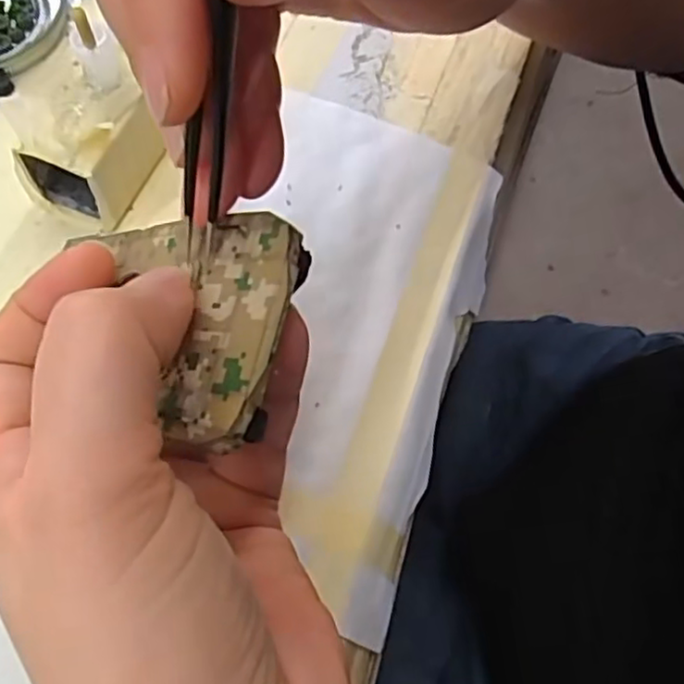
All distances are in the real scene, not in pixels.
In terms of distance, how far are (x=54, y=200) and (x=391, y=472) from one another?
0.16 meters

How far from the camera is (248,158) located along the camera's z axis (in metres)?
0.15

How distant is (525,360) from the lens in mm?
412

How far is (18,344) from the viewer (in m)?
0.16

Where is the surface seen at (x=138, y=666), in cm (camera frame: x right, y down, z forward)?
(-3.1, 5.0, 10.1)

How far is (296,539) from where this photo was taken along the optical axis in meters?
0.20

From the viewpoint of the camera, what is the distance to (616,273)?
3.829ft

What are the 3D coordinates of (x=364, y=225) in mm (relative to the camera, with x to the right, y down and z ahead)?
(9, -43, 257)

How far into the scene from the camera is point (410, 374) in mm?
235

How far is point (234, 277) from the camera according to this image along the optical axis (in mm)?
140

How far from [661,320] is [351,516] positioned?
1.08 metres

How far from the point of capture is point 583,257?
1166 mm

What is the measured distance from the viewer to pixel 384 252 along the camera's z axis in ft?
0.83

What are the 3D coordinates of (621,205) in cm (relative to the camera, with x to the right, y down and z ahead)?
(47.7, -22.8, 117.1)
